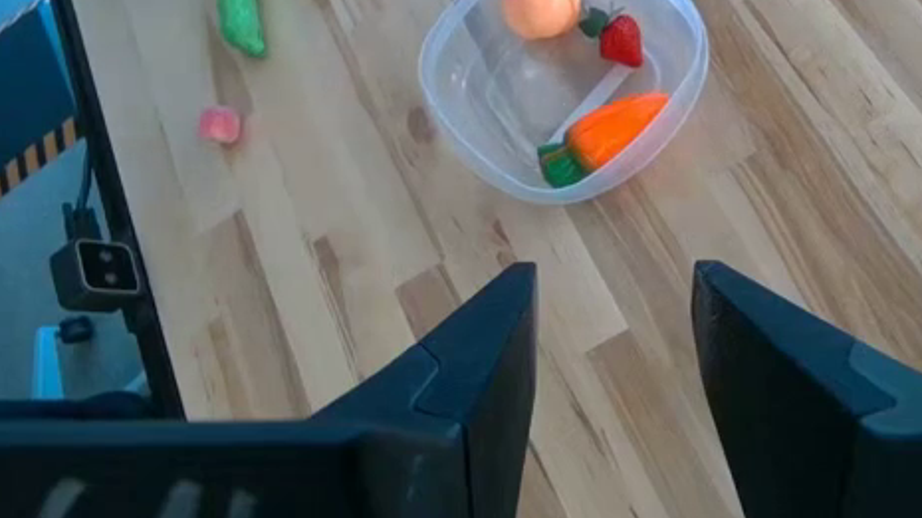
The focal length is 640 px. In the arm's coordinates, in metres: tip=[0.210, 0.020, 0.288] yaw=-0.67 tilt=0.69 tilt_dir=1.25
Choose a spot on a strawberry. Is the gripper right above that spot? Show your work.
Strawberry: at (621, 34)
Spot straight below the gripper: (714, 347)
Error right in the picture ~ -0.046 m
Error up in the picture ~ 0.202 m
Picture right, in the arm's axes = (cos(yaw), sin(yaw)) = (cos(-0.67), sin(-0.67)) = (0.784, -0.621)
Picture up, in the arm's axes = (-sin(yaw), cos(yaw)) = (0.621, 0.784)
Move = error right * picture right + error up * picture up = -0.046 * (0.784, -0.621) + 0.202 * (0.621, 0.784) = (0.089, 0.187) m
New position = tip + move = (0.210, 0.020) + (0.089, 0.187) = (0.299, 0.207) m
Length of the move = sqrt(0.089**2 + 0.187**2) = 0.207 m
Lined up (within 0.02 m)? 0.207 >= 0.02, so no
